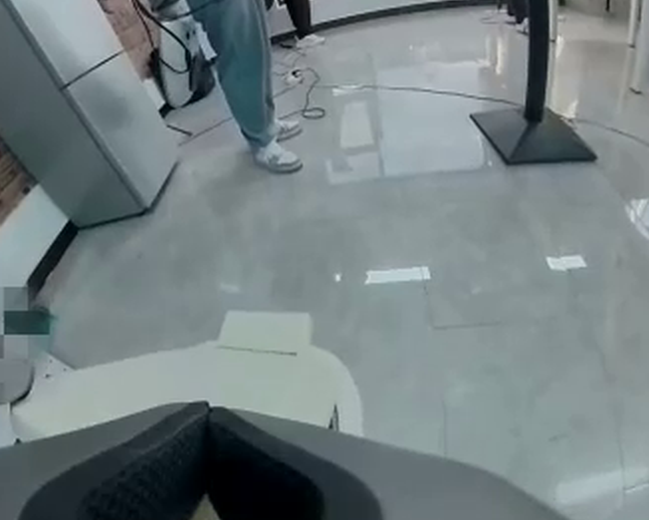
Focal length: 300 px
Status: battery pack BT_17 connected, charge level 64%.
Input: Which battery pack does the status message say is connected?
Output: The connected battery pack is BT_17.
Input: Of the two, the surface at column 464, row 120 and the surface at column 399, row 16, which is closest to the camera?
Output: surface at column 464, row 120
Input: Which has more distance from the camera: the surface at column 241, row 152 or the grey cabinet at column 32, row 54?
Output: surface at column 241, row 152
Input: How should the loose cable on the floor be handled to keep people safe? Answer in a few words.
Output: Coil it out of the walkway.
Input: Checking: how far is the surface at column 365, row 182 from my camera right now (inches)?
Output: 42.7
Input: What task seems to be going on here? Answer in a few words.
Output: Unclear; possibly testing or operating a robot.
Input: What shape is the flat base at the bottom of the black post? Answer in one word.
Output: Square
